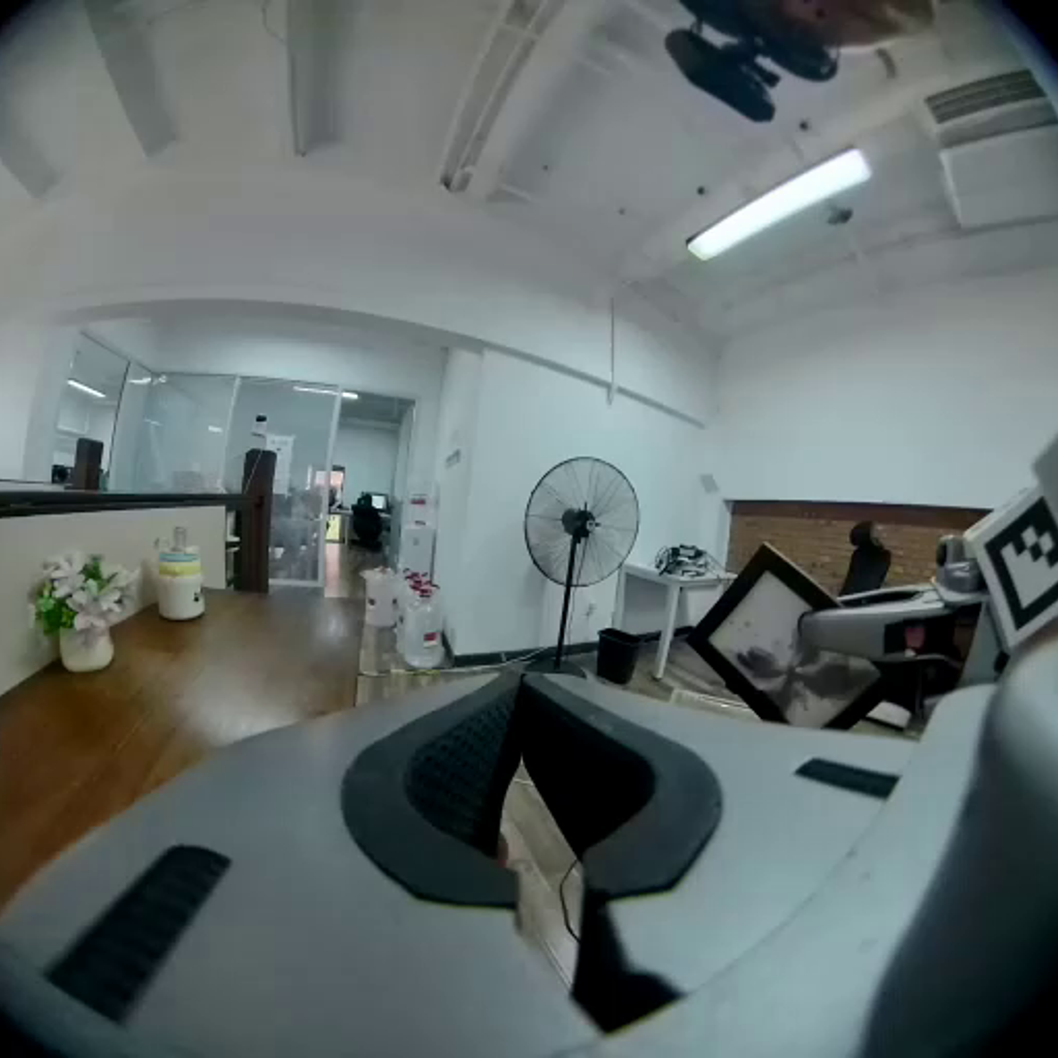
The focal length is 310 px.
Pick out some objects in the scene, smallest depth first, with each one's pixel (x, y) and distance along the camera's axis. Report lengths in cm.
black pedestal fan: [581, 519]; 181.3 cm
white desk: [674, 585]; 186.7 cm
black trash bin: [616, 658]; 188.6 cm
white plastic bottle: [422, 631]; 190.2 cm
white plastic bottle: [381, 583]; 243.1 cm
black office chair: [366, 523]; 398.7 cm

